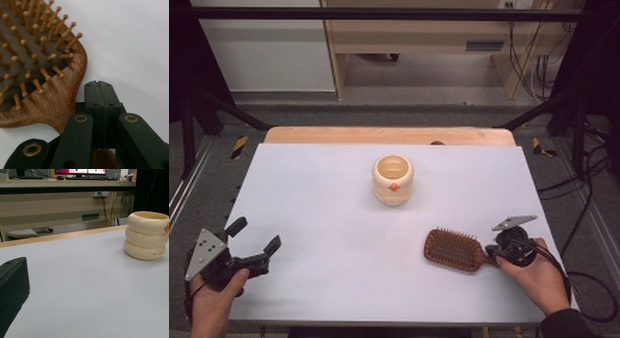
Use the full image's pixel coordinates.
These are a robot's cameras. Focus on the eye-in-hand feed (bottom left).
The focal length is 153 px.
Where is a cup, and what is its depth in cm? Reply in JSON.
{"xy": [147, 234], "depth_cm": 33.7}
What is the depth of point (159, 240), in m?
0.339
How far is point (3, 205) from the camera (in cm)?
127.7
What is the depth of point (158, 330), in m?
0.200
